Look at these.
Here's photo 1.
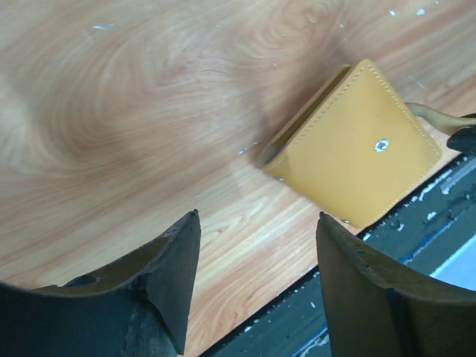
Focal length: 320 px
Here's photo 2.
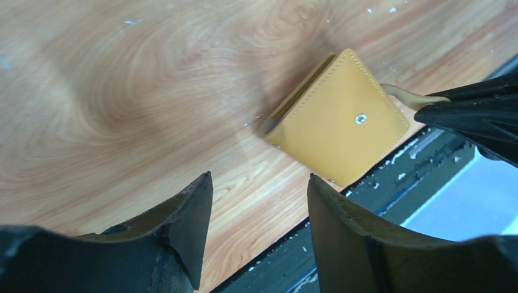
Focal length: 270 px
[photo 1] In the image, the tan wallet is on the right.
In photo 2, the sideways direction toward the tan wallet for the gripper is right.
